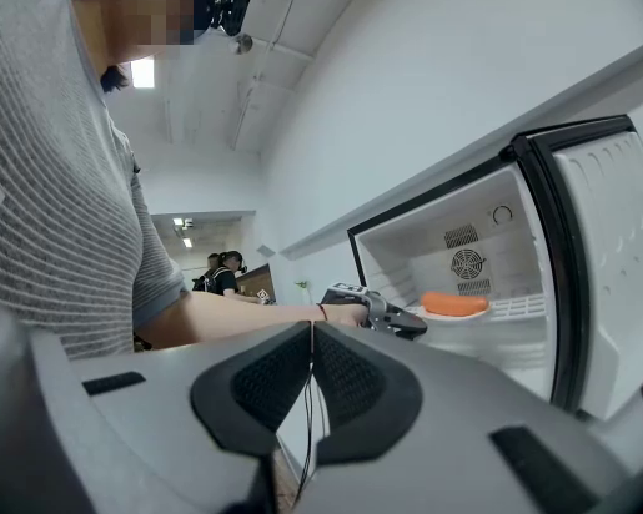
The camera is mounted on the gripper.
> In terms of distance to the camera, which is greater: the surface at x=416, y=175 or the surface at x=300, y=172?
The surface at x=300, y=172.
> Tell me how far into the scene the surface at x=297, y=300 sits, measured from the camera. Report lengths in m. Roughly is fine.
Roughly 2.2 m.
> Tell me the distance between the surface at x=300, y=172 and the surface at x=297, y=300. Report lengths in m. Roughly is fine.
Roughly 1.4 m.
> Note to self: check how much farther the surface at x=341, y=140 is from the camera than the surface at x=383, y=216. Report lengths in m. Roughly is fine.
Roughly 0.8 m.
